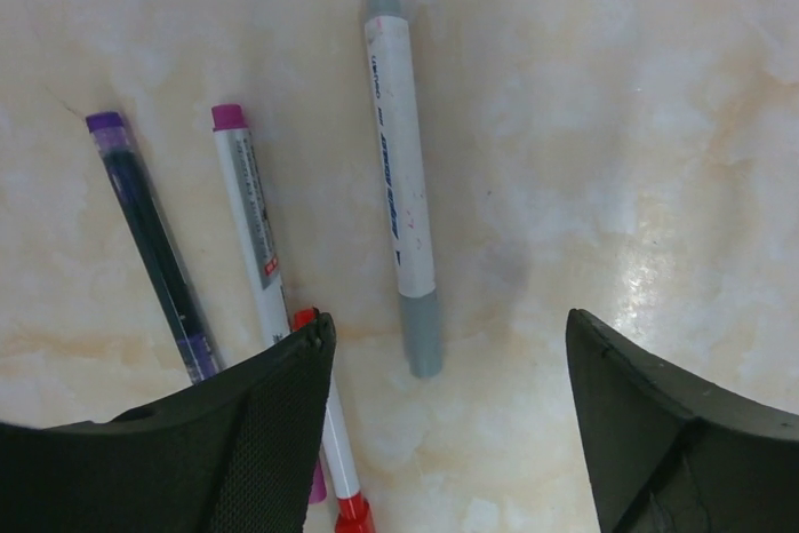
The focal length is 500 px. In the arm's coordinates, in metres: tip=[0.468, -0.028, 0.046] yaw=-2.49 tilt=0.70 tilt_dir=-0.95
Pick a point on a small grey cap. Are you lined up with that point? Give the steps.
Small grey cap: at (390, 6)
Where the gripper would land if lowered vertically: (451, 300)
Error right in the picture ≈ -0.019 m
Error up in the picture ≈ 0.097 m
Picture right, in the arm's axes = (cos(yaw), sin(yaw)) = (cos(-2.49), sin(-2.49)) = (-0.795, -0.606)
Picture up, in the arm's axes = (-sin(yaw), cos(yaw)) = (0.606, -0.795)
Move = error right * picture right + error up * picture up = -0.019 * (-0.795, -0.606) + 0.097 * (0.606, -0.795) = (0.074, -0.066) m
New position = tip + move = (0.468, -0.028) + (0.074, -0.066) = (0.542, -0.094) m
Length of the move = sqrt(0.074^2 + (-0.066)^2) = 0.099 m
Lined up (within 0.02 m)? 0.099 >= 0.02, so no
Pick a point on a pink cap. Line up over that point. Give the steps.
Pink cap: at (229, 112)
Where the gripper would land if lowered vertically: (451, 300)
Error right in the picture ≈ -0.069 m
Error up in the picture ≈ 0.063 m
Picture right, in the arm's axes = (cos(yaw), sin(yaw)) = (cos(-2.49), sin(-2.49)) = (-0.795, -0.606)
Picture up, in the arm's axes = (-sin(yaw), cos(yaw)) = (0.606, -0.795)
Move = error right * picture right + error up * picture up = -0.069 * (-0.795, -0.606) + 0.063 * (0.606, -0.795) = (0.093, -0.008) m
New position = tip + move = (0.468, -0.028) + (0.093, -0.008) = (0.561, -0.036) m
Length of the move = sqrt(0.093^2 + (-0.008)^2) = 0.093 m
Lined up before the move (within 0.02 m)? 0.093 >= 0.02, so no
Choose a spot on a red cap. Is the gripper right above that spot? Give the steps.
Red cap: at (353, 510)
Where the gripper would land if lowered vertically: (451, 300)
Error right in the picture ≈ -0.036 m
Error up in the picture ≈ -0.078 m
Picture right, in the arm's axes = (cos(yaw), sin(yaw)) = (cos(-2.49), sin(-2.49)) = (-0.795, -0.606)
Picture up, in the arm's axes = (-sin(yaw), cos(yaw)) = (0.606, -0.795)
Move = error right * picture right + error up * picture up = -0.036 * (-0.795, -0.606) + (-0.078) * (0.606, -0.795) = (-0.019, 0.084) m
New position = tip + move = (0.468, -0.028) + (-0.019, 0.084) = (0.449, 0.056) m
Length of the move = sqrt((-0.019)^2 + 0.084^2) = 0.086 m
Lined up (within 0.02 m)? 0.086 >= 0.02, so no
